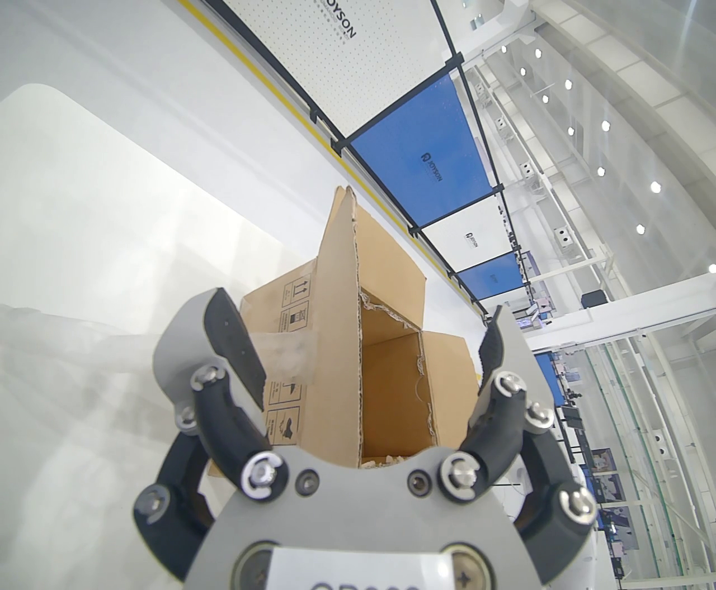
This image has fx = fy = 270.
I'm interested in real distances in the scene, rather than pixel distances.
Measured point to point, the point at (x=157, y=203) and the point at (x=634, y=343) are 767cm apart.
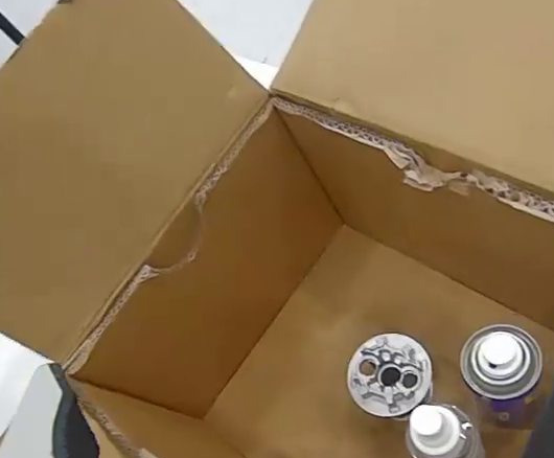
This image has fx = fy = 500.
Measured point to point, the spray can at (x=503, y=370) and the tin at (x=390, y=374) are 9cm apart.
